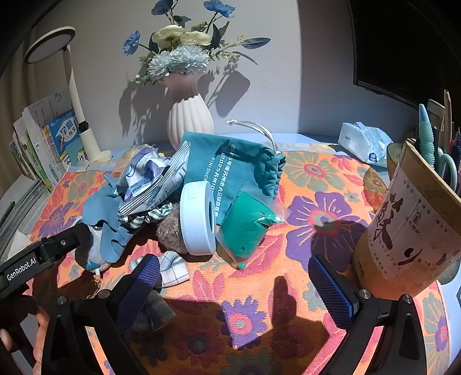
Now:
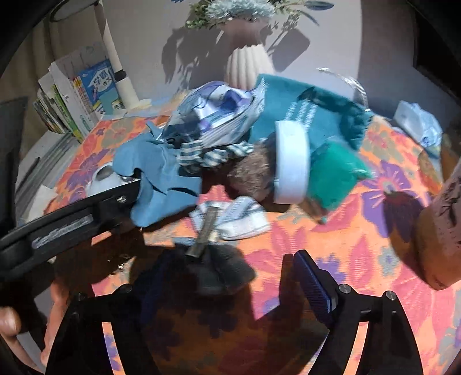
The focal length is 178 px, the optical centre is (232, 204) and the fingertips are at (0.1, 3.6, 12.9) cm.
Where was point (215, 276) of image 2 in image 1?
[145, 317]
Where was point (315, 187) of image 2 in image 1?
[227, 238]
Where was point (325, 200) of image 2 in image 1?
[235, 249]
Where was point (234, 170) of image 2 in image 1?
[157, 231]
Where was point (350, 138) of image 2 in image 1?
[263, 185]
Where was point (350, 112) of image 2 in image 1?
[262, 159]
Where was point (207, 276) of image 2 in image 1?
[139, 317]
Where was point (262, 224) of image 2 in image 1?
[183, 273]
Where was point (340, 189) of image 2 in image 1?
[247, 239]
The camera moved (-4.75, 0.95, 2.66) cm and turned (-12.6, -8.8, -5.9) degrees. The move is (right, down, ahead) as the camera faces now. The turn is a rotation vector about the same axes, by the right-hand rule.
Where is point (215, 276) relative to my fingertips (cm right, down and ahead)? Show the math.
Match in image 1: (145, 317)
Lens distortion: too large to triangulate
Depth by eye ≈ 11.2 cm
Right of the camera ≈ -1.2 cm
Down from the camera ≈ 4.8 cm
Offset = (right, down, depth) − fingertips = (-1.2, 4.8, 11.2) − (0.1, 3.6, 12.9) = (-1.3, 1.2, -1.7) cm
Would closing now pinch that exact spot? yes
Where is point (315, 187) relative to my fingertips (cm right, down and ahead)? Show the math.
Match in image 1: (227, 238)
Lens distortion: too large to triangulate
Depth by eye ≈ 12.9 cm
Right of the camera ≈ 6.5 cm
Down from the camera ≈ -1.3 cm
Offset = (right, down, depth) − fingertips = (6.5, -1.3, 12.9) − (0.1, 3.6, 12.9) = (6.4, -4.9, 0.0) cm
Would closing now pinch that exact spot? no
